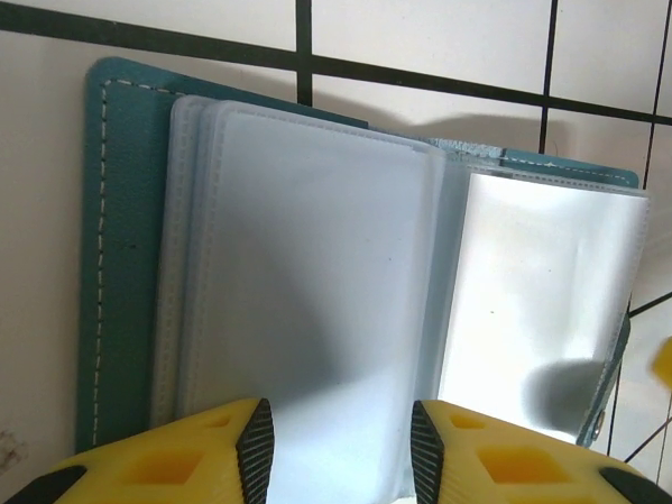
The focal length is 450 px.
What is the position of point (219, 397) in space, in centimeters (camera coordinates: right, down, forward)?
(-2.2, 2.8, 8.4)

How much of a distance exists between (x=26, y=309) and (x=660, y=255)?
29.2cm

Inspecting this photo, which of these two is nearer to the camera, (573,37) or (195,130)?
(195,130)

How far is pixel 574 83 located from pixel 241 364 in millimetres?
157

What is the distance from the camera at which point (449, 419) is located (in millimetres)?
80

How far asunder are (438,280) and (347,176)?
4.1 centimetres

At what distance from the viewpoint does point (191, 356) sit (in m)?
0.08

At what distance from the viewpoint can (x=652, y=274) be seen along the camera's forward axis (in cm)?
24.4

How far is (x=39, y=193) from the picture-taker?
0.07 metres

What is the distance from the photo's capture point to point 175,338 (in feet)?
0.26

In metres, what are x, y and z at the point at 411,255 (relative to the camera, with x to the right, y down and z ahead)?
(0.018, 0.001, 0.105)

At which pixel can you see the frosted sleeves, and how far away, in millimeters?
(315, 291), 91 millimeters

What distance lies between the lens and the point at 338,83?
0.334 feet

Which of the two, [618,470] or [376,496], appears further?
[376,496]

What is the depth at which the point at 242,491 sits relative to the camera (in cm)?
7.5

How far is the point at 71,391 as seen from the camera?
0.08 m

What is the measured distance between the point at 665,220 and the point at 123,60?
0.28 m

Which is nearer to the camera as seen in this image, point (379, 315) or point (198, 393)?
point (198, 393)
